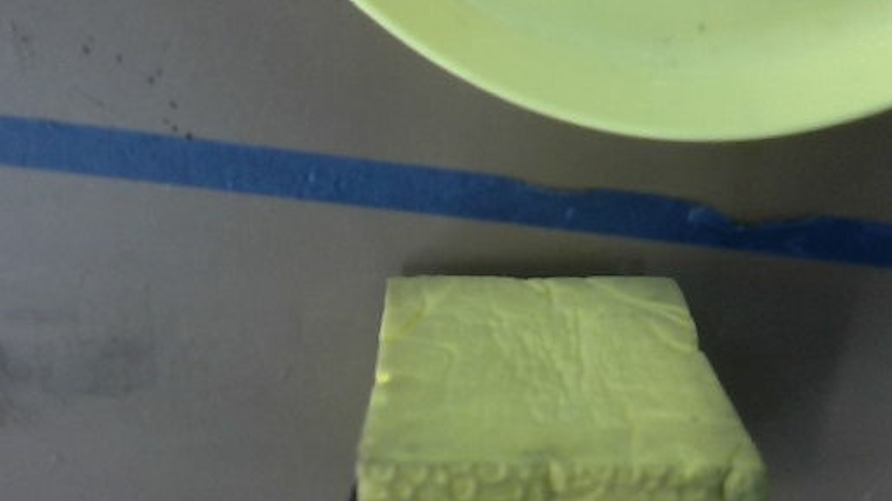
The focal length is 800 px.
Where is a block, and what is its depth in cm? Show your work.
Location: (550, 449)
Edges: (360, 444), (754, 444)
Apparent size = 754 - 360 = 394 px
True size ≈ 5.9 cm
Depth = focal length × true size / apparent size = 800 × 5.9 / 394 = 12.0 cm
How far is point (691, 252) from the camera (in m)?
0.169
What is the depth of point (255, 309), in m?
0.169
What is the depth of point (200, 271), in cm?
16.5
